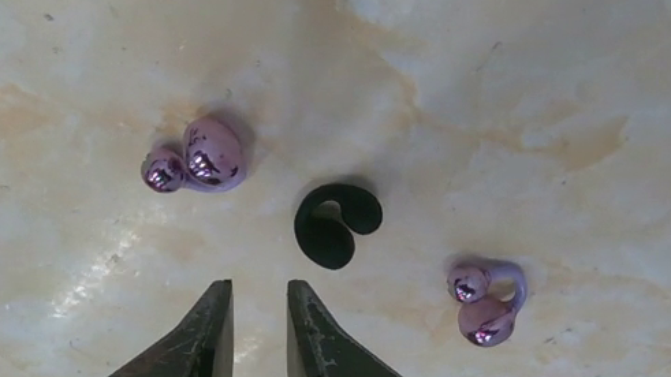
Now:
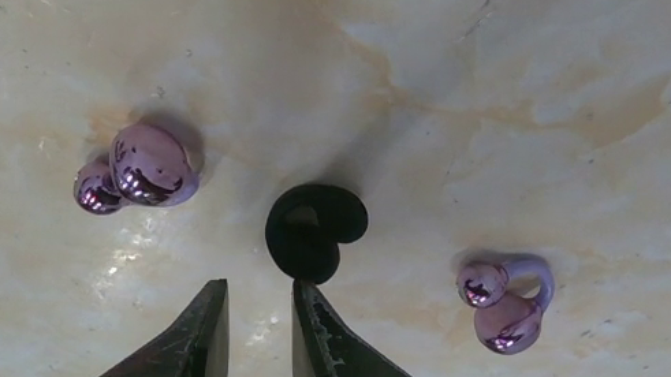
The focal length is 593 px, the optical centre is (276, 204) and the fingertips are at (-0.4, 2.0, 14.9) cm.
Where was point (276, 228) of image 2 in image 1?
[304, 219]
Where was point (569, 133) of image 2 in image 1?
[547, 157]
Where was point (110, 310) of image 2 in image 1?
[140, 290]
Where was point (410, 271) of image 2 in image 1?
[408, 269]
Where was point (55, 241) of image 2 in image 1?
[107, 218]
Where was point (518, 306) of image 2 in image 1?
[496, 307]
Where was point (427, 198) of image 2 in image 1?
[430, 204]
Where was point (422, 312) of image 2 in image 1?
[413, 310]
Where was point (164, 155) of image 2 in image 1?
[226, 144]
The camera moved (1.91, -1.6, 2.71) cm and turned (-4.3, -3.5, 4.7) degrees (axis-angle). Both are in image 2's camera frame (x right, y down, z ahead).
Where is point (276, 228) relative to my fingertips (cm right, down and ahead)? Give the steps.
In image 1: (304, 219)
Lens distortion: small
With the camera's turn undone = (304, 219) rotated by (4.3, 3.5, -4.7) degrees = (340, 171)
Parallax in x = 340 - 276 = 64 px
Pixels from centre = 340 - 276 = 64 px
Depth = (focal length * move right - pixels from centre * move ahead) / parallax = (593 * 1.91 - 64 * 2.71) / 64 = (1132.63 - 173.44) / 64 = 959.19 / 64 = 15.0 cm
Right of the camera = (x - centre x) * depth / focal length = (276 - 276) * 15.0 / 593 = 0.0 cm
Down from the camera = (y - centre y) * depth / focal length = (228 - 204) * 15.0 / 593 = 0.6 cm
From the fingertips = (right, down, depth) - fingertips = (0.0, 0.6, 15.0) - (-0.4, 2.0, 14.9) = (0.4, -1.4, 0.1) cm
Would closing now pinch that exact spot? maybe
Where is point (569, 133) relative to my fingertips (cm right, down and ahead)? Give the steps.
In image 1: (547, 157)
Lens distortion: small
With the camera's turn undone = (547, 157) rotated by (4.3, 3.5, -4.7) degrees = (588, 85)
Parallax in y = 85 - 133 = -48 px
Pixels from centre = 85 - 204 = -119 px
Depth = (focal length * move down - pixels from centre * move ahead) / parallax = (593 * (-1.6) - (-119) * 2.71) / (-48) = (-948.8 - (-322.49)) / (-48) = -626.31 / (-48) = 13.0 cm
Right of the camera = (x - centre x) * depth / focal length = (569 - 276) * 13.0 / 593 = 6.4 cm
Down from the camera = (y - centre y) * depth / focal length = (133 - 204) * 13.0 / 593 = -1.6 cm
From the fingertips = (right, down, depth) - fingertips = (6.4, -1.6, 13.0) - (-0.4, 2.0, 14.9) = (6.8, -3.6, -1.9) cm
Would closing now pinch that exact spot? no
